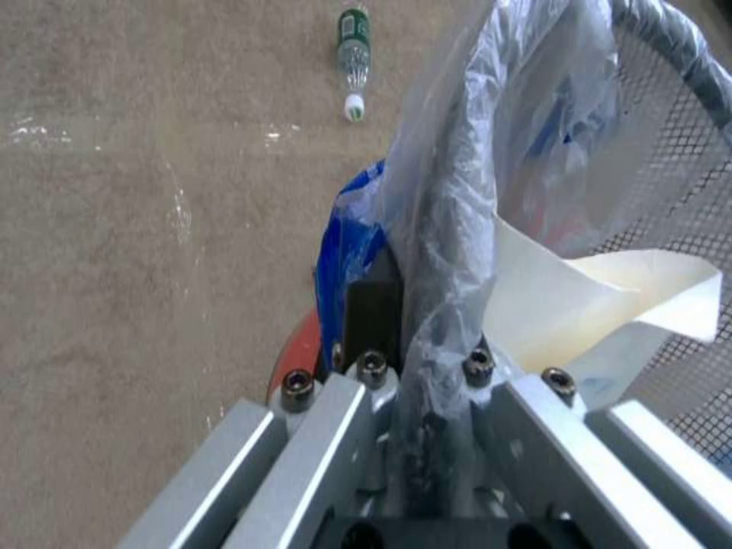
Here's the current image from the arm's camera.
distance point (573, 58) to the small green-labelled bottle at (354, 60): 0.559m.
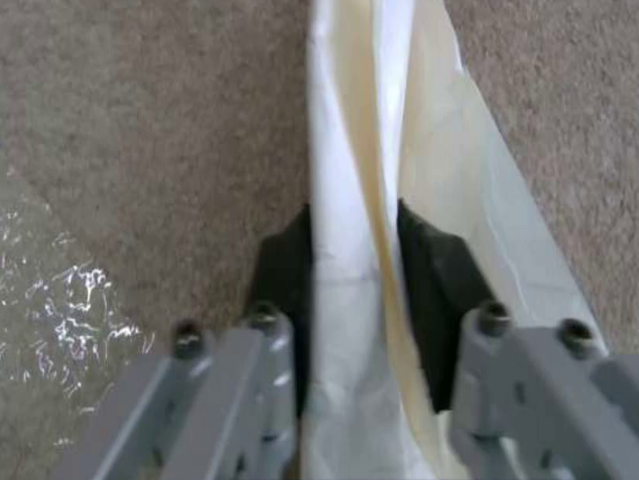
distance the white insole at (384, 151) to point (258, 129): 0.052m.
